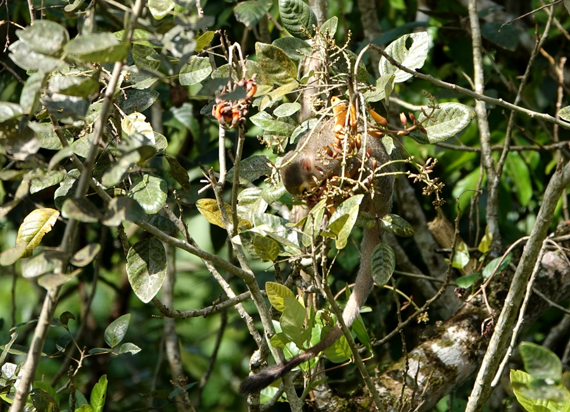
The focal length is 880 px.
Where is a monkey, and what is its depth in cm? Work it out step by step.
Position in the image: (317, 179)
Edge pixels: (304, 361), (353, 121)
Size in pixels = √((353 − 304)² + (361 − 121)²) = 245 px
True size ≈ 43.3 cm
Distance = focal length × true size ÷ size in pixels = 880 × 43.3 ÷ 245 = 155.5 cm
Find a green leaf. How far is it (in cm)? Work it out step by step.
Position in the image: (443, 123)
Edge pixels: (413, 139), (472, 109)
Size in pixels = √((472 − 413)² + (139 − 109)²) = 66 px
True size ≈ 9.9 cm
Distance = focal length × true size ÷ size in pixels = 880 × 9.9 ÷ 66 = 132.0 cm
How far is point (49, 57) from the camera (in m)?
1.007
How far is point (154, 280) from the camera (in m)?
1.281
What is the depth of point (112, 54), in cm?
98.7
